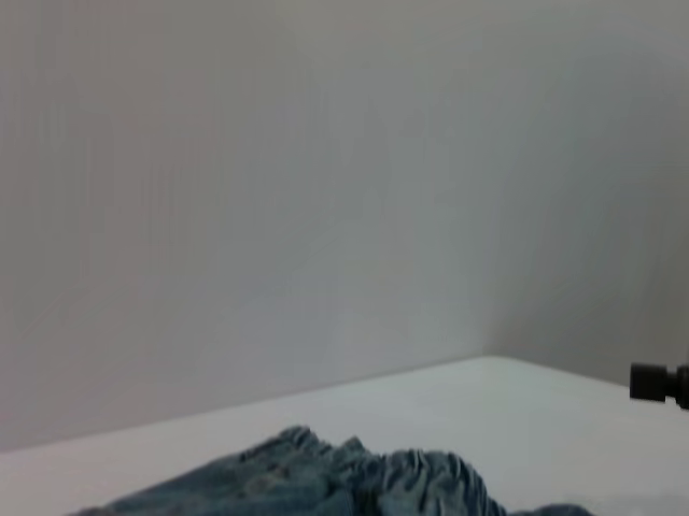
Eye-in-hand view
Along the depth axis, point (444,30) lies beyond point (219,251) by 5 in.
Along the depth axis, point (661,27) lies beyond point (528,488) by 19 in.
Along the depth axis, point (592,41) lies beyond point (617,407) by 9 in.
From where the picture was taken, point (601,171) is about 35 in away.
